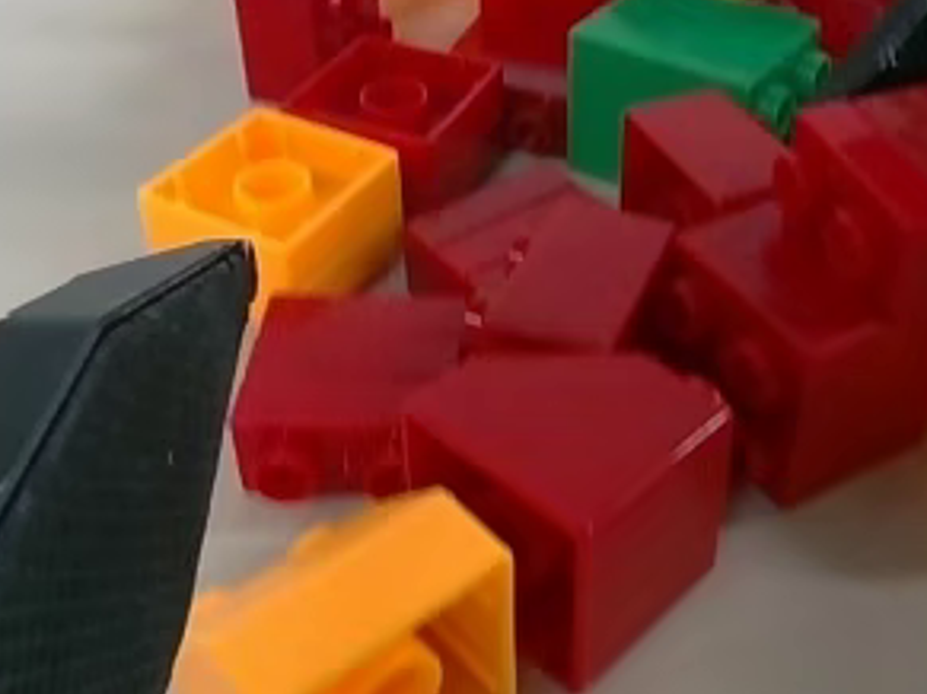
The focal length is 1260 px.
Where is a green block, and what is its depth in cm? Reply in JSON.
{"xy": [667, 36], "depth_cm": 22.9}
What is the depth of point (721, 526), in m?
0.177
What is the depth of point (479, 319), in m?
0.175
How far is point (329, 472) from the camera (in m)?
0.172
